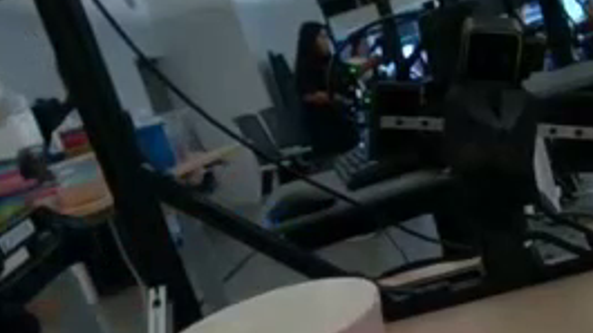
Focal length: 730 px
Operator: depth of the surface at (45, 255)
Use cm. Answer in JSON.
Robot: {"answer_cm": 84}
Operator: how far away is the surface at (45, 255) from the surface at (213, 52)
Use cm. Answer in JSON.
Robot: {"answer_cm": 408}
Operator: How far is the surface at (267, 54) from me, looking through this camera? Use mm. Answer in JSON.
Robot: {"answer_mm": 4829}
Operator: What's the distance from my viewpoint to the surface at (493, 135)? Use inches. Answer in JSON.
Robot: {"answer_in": 22}
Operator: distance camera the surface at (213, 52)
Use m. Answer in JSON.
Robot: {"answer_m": 4.83}
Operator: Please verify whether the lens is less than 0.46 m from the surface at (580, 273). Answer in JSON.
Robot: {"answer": false}
